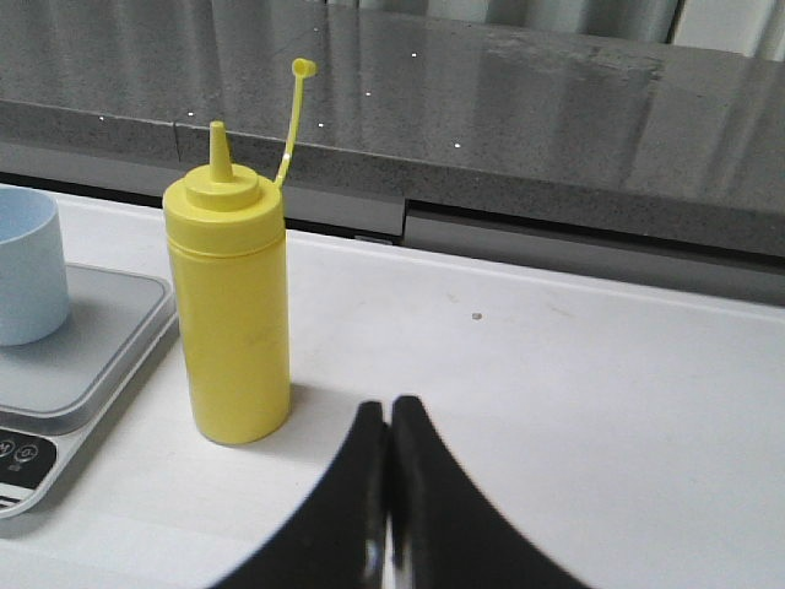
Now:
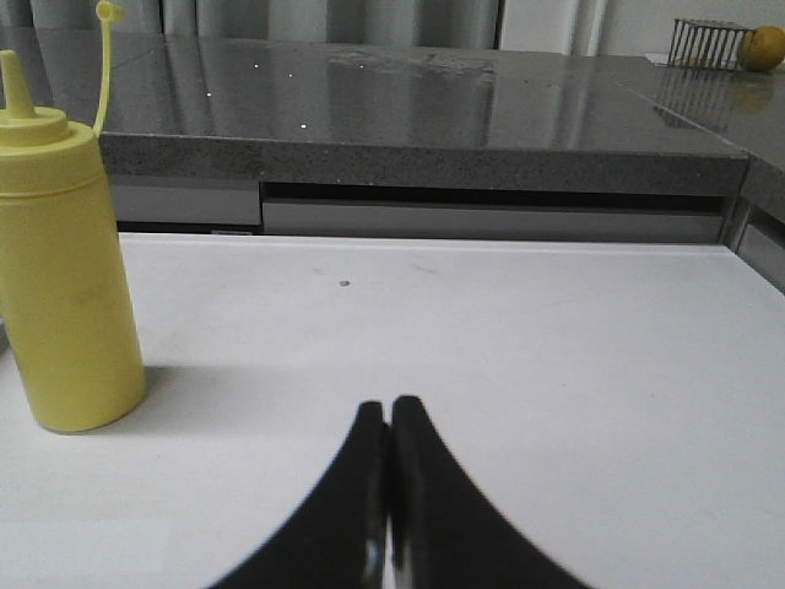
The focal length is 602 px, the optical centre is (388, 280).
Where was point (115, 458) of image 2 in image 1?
[261, 477]
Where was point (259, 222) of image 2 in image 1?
[400, 233]
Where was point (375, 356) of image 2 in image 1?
[501, 408]
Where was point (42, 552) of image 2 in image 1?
[197, 563]
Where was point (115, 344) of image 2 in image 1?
[272, 375]
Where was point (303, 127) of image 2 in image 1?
[457, 146]
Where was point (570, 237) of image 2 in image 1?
[724, 292]
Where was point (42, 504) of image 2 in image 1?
[199, 513]
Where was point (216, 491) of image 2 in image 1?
hidden
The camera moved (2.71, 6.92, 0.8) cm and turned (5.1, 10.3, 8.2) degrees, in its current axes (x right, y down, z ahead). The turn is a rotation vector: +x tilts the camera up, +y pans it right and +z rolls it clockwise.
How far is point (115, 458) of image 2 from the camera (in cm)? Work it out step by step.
Match in image 1: (261, 477)
Lens distortion: small
With the camera's turn undone = (261, 477) rotated by (-5.1, -10.3, -8.2) degrees = (172, 577)
Parallax in y = 577 - 458 = 119 px
Pixels from centre = 577 - 280 = 297 px
Depth = (focal length · move down - pixels from centre · move ahead) / parallax = (602 · 6.92 - 297 · 0.8) / 119 = (4165.84 - 237.6) / 119 = 3928.24 / 119 = 33.0 cm
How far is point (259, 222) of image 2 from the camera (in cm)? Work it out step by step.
Match in image 1: (400, 233)
Lens distortion: small
With the camera's turn undone = (400, 233) rotated by (-5.1, -10.3, -8.2) degrees = (288, 293)
Parallax in y = 293 - 222 = 71 px
Pixels from centre = 293 - 280 = 13 px
Depth = (focal length · move down - pixels from centre · move ahead) / parallax = (602 · 6.92 - 13 · 0.8) / 71 = (4165.84 - 10.4) / 71 = 4155.44 / 71 = 58.5 cm
